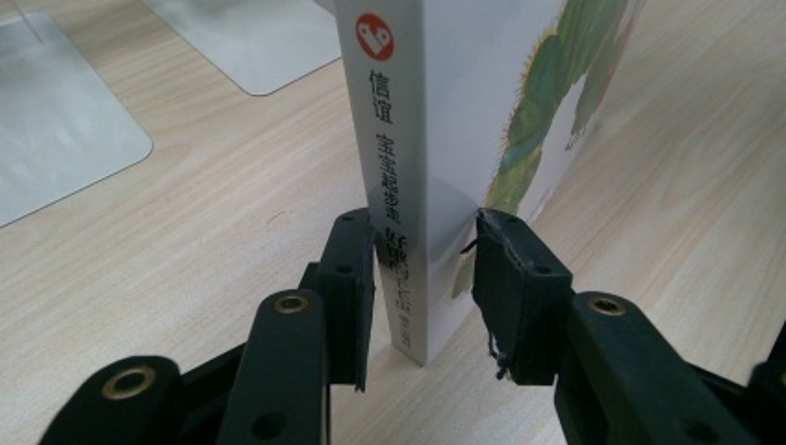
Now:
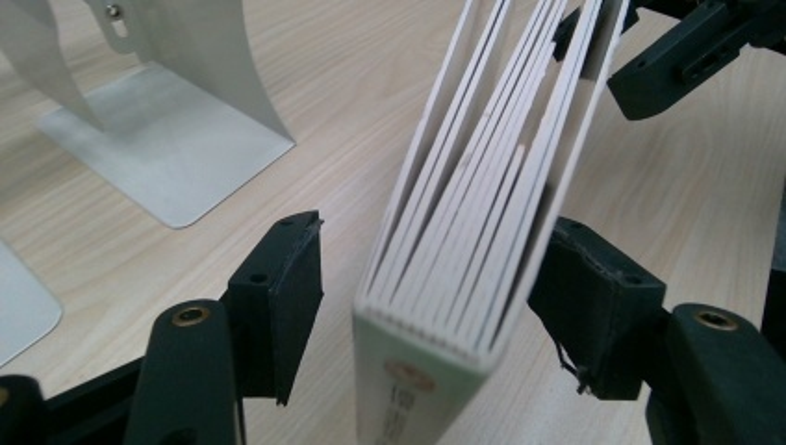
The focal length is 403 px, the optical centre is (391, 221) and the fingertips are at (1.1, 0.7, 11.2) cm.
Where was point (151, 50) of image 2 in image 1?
out of view
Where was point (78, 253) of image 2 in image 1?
[168, 102]
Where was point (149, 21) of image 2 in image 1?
out of view
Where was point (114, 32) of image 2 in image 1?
out of view
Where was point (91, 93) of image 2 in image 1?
out of view
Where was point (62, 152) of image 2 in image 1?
[155, 18]
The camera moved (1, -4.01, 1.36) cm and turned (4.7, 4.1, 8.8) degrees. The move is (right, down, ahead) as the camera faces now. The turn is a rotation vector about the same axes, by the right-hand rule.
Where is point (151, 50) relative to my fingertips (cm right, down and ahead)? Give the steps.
Same point in image 1: out of view, so can't triangulate
Depth by eye ≈ 27.4 cm
Right of the camera ≈ -16.5 cm
Down from the camera ≈ -11.8 cm
From the fingertips = (right, down, depth) - fingertips = (-16.5, -11.8, 27.4) - (1.1, 0.7, 11.2) = (-17.6, -12.5, 16.2) cm
Between the fingers? no
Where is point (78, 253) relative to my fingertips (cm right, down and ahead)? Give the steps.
Same point in image 1: (168, 102)
Lens distortion: small
Without the rotation = (168, 102) rotated by (-4.7, -4.1, -8.8) degrees = (119, 171)
Disparity in y = 171 - 253 = -82 px
Pixels from centre = 171 - 221 = -50 px
Depth = (focal length · move down - pixels from centre · move ahead) / disparity = (403 · (-4.01) - (-50) · 1.36) / (-82) = (-1616.03 - (-68)) / (-82) = -1548.03 / (-82) = 18.9 cm
Right of the camera = (x - centre x) · depth / focal length = (78 - 391) · 18.9 / 403 = -14.7 cm
Down from the camera = (y - centre y) · depth / focal length = (253 - 221) · 18.9 / 403 = 1.5 cm
From the fingertips = (right, down, depth) - fingertips = (-14.7, 1.5, 18.9) - (1.1, 0.7, 11.2) = (-15.8, 0.8, 7.7) cm
Between the fingers? no
